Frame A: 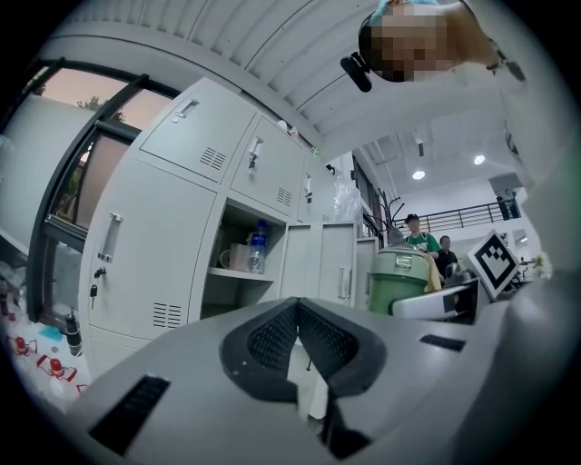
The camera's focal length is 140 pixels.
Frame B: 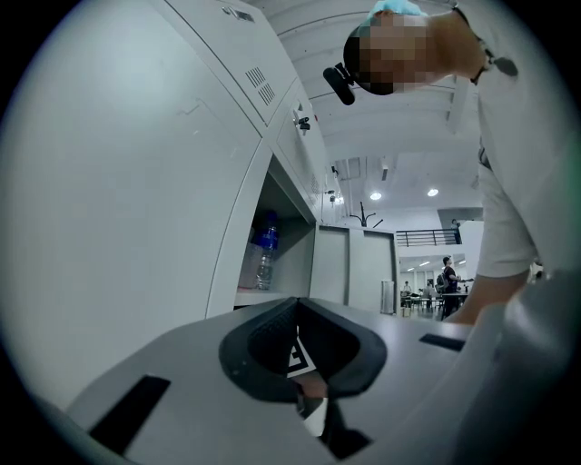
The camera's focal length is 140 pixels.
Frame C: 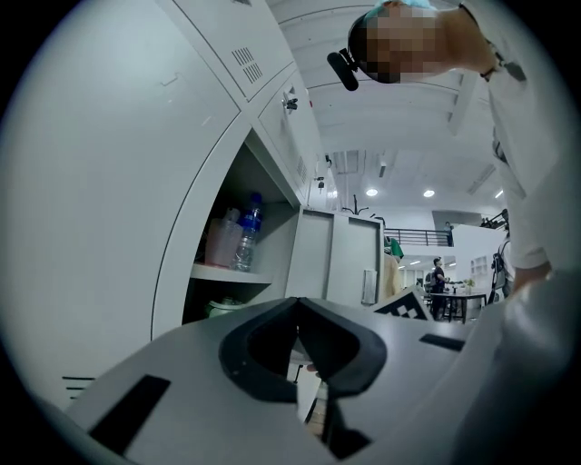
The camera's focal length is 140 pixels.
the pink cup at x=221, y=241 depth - 27.1 cm
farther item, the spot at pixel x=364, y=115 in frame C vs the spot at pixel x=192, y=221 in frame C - The spot at pixel x=364, y=115 in frame C
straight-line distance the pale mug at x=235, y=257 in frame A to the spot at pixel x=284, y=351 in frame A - 44.9 cm
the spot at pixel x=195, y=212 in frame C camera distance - 11.6 cm
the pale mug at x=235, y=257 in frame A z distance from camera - 48.2 cm
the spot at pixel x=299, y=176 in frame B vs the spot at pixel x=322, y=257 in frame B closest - The spot at pixel x=299, y=176 in frame B
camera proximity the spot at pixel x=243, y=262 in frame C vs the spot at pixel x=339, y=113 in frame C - The spot at pixel x=243, y=262 in frame C
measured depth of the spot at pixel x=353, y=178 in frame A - 238.4 cm
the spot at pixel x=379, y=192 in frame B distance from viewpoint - 504.7 cm
